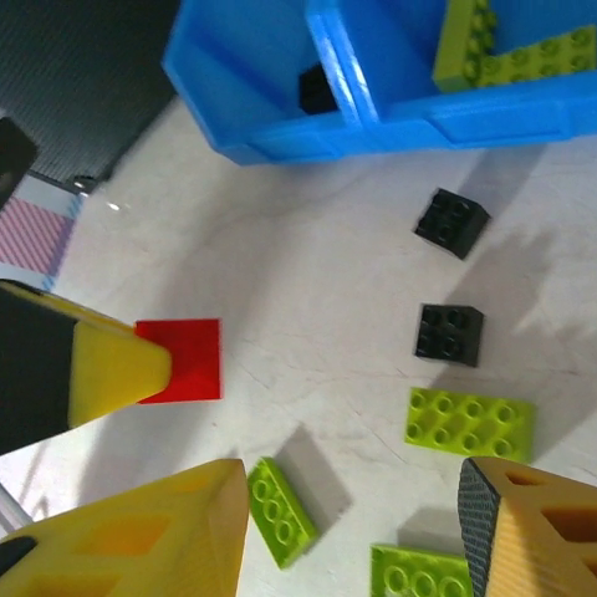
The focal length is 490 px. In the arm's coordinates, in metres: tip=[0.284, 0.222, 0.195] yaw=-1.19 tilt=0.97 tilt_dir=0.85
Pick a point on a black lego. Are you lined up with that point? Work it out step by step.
Black lego: pixel (315, 85)
Going straight down, the gripper lands at: (565, 483)
Gap right in the image ≈ -0.127 m
Gap up in the image ≈ 0.289 m
Image right, in the arm's axes = (cos(yaw), sin(yaw)) = (cos(-1.19), sin(-1.19)) = (0.372, -0.928)
Image up, in the arm's axes = (-sin(yaw), cos(yaw)) = (0.928, 0.372)
Move = gap right × image right + gap up × image up = -0.127 × (0.372, -0.928) + 0.289 × (0.928, 0.372) = (0.221, 0.225) m
Target = tip + move = (0.284, 0.222) + (0.221, 0.225) = (0.505, 0.447) m
Length of the move = √(0.221² + 0.225²) = 0.315 m
Lined up (within 0.02 m)? 0.315 ≥ 0.02, so no
